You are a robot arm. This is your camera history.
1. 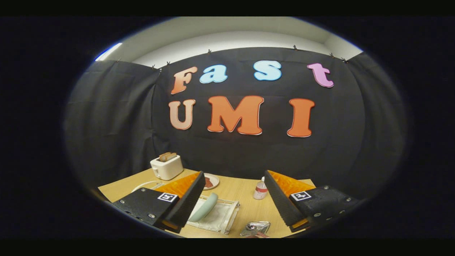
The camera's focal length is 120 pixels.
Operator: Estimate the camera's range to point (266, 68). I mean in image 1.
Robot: 64.8 cm.
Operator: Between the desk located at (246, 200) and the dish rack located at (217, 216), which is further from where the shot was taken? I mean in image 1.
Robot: The desk.
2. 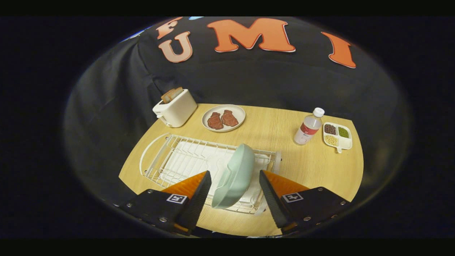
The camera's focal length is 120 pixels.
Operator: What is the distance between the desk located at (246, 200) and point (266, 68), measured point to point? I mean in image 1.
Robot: 89.2 cm.
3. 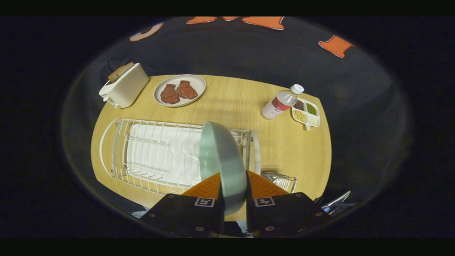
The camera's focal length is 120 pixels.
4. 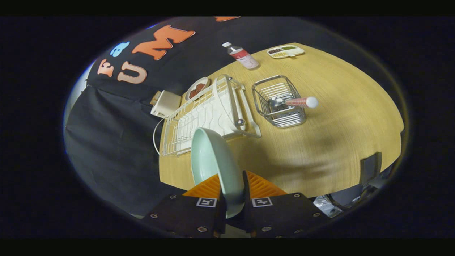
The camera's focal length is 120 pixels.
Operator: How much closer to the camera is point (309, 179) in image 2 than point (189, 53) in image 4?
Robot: 24.9 cm.
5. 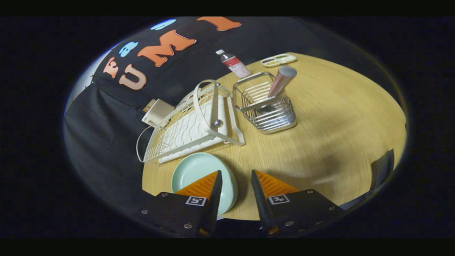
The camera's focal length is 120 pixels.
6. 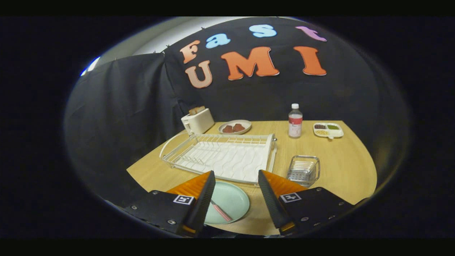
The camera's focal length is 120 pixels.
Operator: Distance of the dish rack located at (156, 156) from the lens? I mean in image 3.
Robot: 31.0 cm.
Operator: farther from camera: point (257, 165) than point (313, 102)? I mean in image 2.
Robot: No.
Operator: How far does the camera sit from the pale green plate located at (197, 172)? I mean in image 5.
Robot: 26.8 cm.
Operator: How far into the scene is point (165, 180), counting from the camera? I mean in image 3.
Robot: 29.0 cm.
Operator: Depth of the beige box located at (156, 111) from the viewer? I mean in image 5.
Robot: 61.2 cm.
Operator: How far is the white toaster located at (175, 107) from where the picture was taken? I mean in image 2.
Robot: 50.2 cm.
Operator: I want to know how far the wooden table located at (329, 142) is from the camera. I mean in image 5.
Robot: 13.8 cm.
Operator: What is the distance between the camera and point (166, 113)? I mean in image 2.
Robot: 47.7 cm.
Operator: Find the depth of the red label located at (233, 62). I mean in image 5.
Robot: 37.8 cm.
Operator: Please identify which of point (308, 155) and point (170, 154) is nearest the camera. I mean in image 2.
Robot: Point (308, 155).
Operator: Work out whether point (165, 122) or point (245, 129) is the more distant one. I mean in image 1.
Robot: Point (165, 122).
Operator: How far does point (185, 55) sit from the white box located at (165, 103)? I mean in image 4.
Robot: 35.4 cm.
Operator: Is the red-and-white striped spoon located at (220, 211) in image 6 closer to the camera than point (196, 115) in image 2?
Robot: Yes.
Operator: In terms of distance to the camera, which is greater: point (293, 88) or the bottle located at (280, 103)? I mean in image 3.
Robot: The bottle located at (280, 103).
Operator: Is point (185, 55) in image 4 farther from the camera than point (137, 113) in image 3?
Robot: Yes.
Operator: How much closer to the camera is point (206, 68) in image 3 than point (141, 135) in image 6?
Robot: 45.3 cm.
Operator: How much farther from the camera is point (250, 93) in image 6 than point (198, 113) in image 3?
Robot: 36.1 cm.
